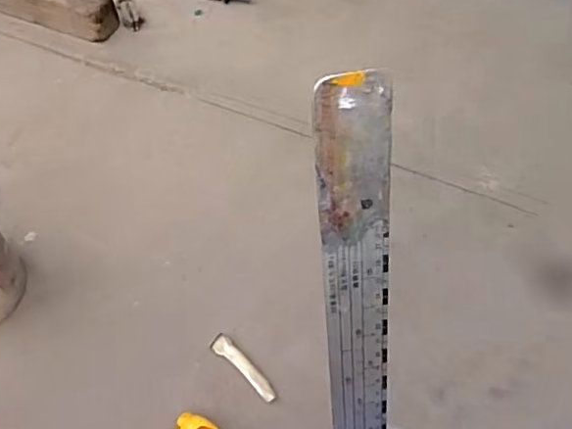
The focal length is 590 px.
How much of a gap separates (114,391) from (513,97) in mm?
1519

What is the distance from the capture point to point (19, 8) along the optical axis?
2113 millimetres

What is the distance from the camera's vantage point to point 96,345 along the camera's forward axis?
58.59 inches

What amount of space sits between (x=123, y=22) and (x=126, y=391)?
4.536 feet

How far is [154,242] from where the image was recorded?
1.661m

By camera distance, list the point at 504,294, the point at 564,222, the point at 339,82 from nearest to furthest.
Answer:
the point at 339,82, the point at 504,294, the point at 564,222

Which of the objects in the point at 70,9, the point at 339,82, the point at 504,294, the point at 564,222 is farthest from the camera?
the point at 70,9

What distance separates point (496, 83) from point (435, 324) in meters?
0.865

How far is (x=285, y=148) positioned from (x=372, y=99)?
4.890 ft

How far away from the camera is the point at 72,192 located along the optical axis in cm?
171.2

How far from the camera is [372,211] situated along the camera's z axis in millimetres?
265

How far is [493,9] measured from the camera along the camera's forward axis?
2.147 m

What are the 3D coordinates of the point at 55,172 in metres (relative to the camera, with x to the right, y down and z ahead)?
(-0.708, -0.126, 1.750)

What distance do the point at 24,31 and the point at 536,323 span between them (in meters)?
1.920

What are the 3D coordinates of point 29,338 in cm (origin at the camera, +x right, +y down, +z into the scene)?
(-68.6, 33.2, 150.2)

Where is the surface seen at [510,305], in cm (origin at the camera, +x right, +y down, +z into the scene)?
(58.6, 24.2, 157.9)

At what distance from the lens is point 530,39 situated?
2101 millimetres

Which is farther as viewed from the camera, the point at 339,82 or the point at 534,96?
the point at 534,96

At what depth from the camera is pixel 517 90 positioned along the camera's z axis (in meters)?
1.972

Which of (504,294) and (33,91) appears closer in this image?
(504,294)

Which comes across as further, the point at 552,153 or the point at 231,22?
the point at 231,22

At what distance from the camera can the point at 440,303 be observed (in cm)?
162.8

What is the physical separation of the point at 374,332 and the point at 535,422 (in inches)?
53.80
